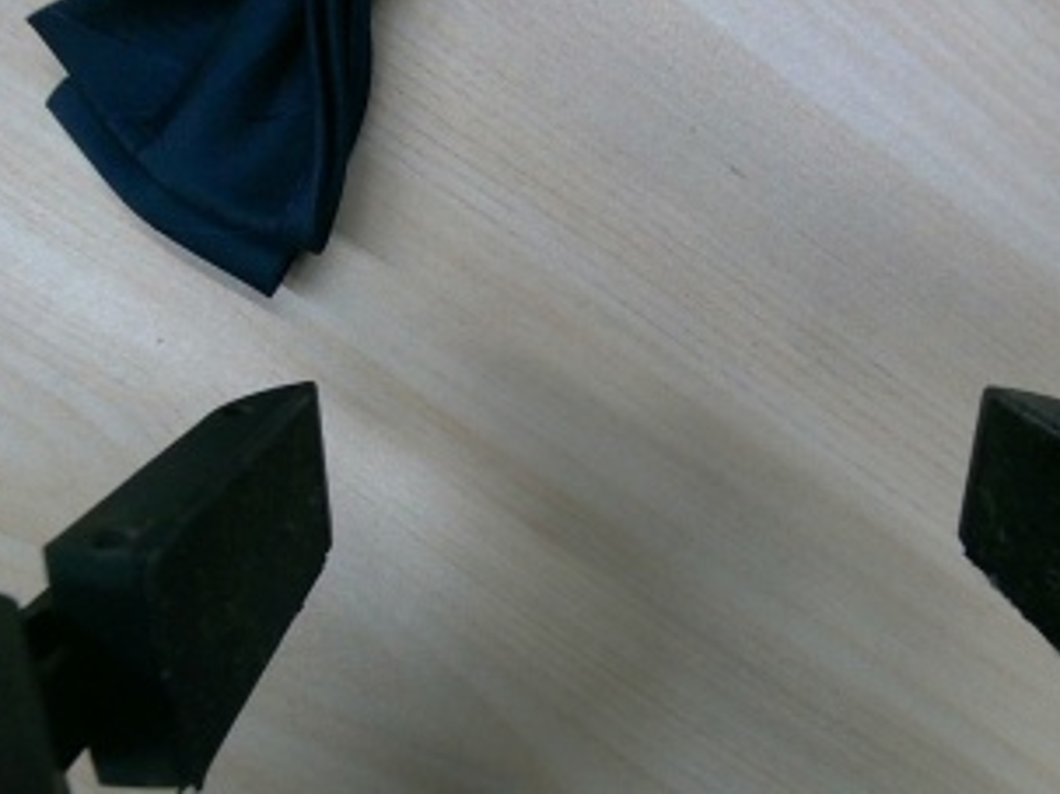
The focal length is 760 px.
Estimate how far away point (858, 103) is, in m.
0.135
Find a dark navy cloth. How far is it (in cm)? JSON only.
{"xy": [211, 96], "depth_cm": 12.0}
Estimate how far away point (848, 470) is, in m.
0.143
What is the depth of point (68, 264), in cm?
13.1
